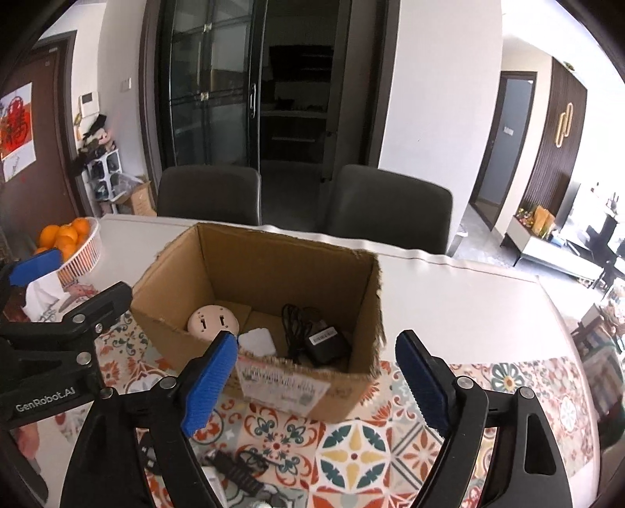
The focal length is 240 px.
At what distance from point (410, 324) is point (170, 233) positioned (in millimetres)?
579

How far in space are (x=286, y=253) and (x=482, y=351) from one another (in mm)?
369

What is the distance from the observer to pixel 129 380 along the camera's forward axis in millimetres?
246

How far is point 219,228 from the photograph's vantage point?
27.9 centimetres

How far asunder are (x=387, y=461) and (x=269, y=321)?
0.259 m

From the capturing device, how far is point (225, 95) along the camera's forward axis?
109.6 centimetres

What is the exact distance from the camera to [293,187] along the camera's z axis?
2522 mm

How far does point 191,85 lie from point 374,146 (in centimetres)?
121.9

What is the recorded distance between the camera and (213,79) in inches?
40.29

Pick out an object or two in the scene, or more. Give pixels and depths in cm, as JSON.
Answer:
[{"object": "tiled mat", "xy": [352, 461], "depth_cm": 21.3}]

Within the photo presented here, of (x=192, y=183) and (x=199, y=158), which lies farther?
(x=199, y=158)

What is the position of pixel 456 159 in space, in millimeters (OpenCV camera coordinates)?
(784, -616, 1082)

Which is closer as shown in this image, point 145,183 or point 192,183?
point 192,183

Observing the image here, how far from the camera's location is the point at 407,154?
44.31 inches

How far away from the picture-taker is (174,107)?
1135 mm

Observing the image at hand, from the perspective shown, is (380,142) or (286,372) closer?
(286,372)

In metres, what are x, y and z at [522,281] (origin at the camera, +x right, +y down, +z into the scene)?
(0.575, 0.035, 0.485)

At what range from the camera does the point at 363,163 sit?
4.278 ft
